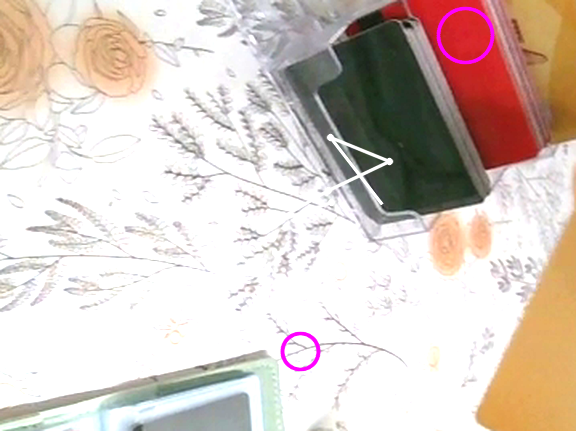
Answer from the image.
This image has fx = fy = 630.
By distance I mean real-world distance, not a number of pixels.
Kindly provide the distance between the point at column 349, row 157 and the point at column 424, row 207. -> 4.2 cm
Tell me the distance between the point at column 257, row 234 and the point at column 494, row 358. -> 22.0 cm
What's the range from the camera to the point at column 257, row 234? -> 25.7 cm
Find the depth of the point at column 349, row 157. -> 28.6 cm
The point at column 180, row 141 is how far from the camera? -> 23.3 cm
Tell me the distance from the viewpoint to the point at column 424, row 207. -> 29.0 cm
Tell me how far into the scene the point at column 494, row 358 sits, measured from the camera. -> 39.8 cm
